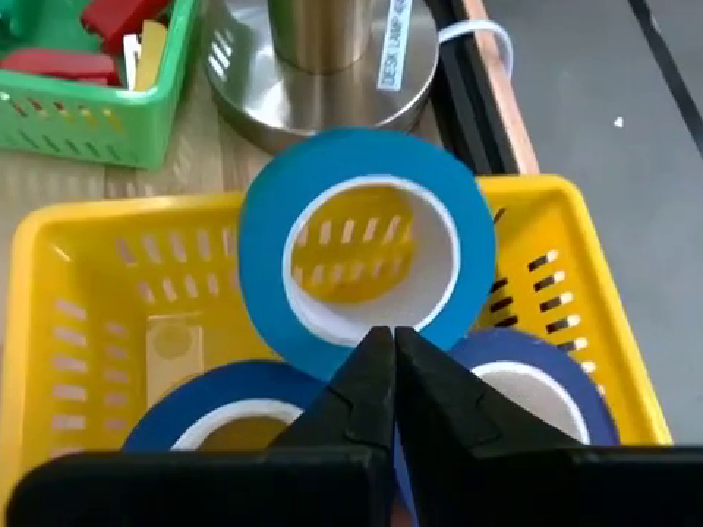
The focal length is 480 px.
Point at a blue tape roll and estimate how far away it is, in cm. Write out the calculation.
Pixel: (352, 158)
Edges: (241, 278), (489, 214)
Size in the image = √((489 − 241)² + (278 − 214)²) = 256 px
True size ≈ 6.0 cm
Distance = focal length × true size / size in the image = 480 × 6.0 / 256 = 11.2 cm
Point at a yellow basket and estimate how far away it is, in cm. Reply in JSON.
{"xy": [128, 315], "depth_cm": 14.9}
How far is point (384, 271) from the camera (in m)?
0.151
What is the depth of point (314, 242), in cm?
13.6
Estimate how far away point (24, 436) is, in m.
0.096
